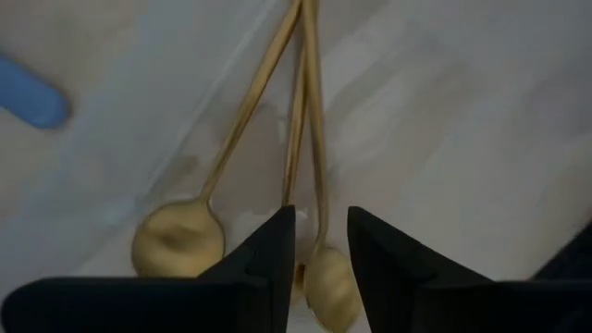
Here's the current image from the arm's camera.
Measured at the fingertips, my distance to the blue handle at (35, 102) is 124 millimetres.
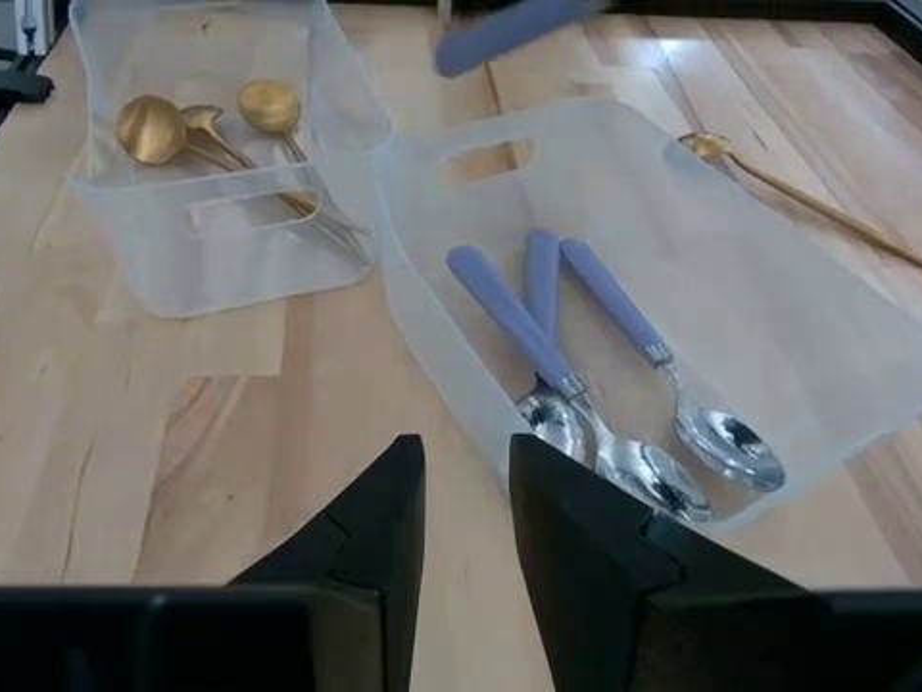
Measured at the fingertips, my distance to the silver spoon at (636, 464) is 168 millimetres.
